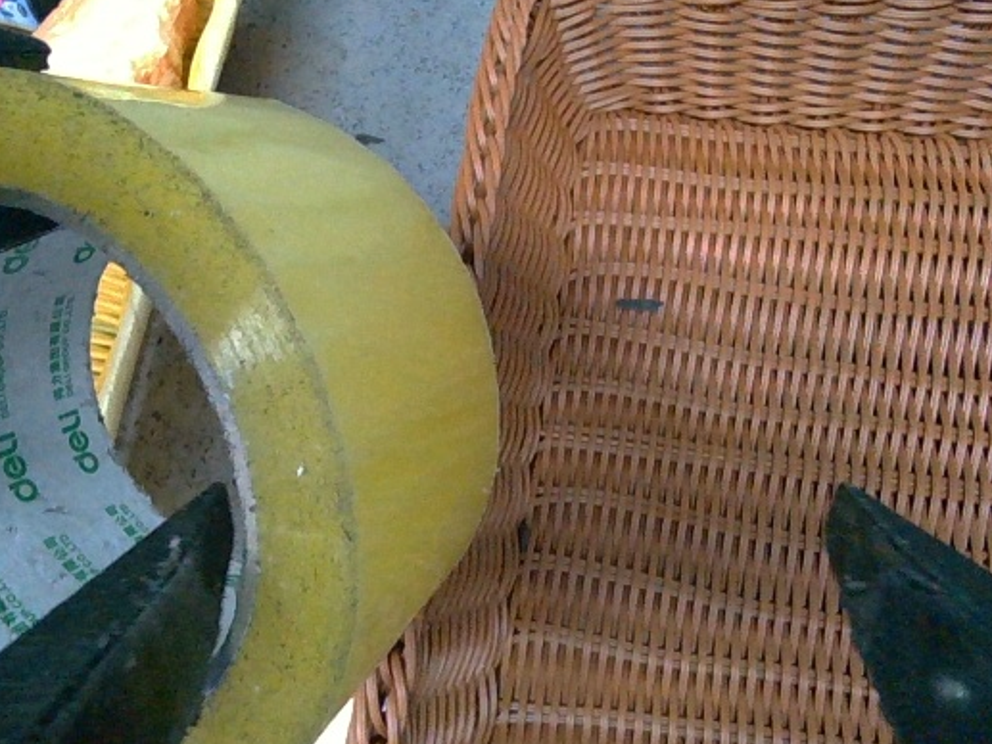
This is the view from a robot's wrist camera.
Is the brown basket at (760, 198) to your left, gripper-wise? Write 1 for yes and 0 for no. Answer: 0
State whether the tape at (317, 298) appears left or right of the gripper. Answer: left
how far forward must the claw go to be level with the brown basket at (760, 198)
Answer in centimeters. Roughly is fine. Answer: ~20 cm
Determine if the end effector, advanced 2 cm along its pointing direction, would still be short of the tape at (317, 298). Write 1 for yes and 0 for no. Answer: 0
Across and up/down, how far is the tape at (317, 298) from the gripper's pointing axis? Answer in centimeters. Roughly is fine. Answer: 2 cm left, 3 cm up
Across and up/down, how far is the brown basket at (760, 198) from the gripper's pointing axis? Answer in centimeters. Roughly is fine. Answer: 11 cm right, 3 cm down
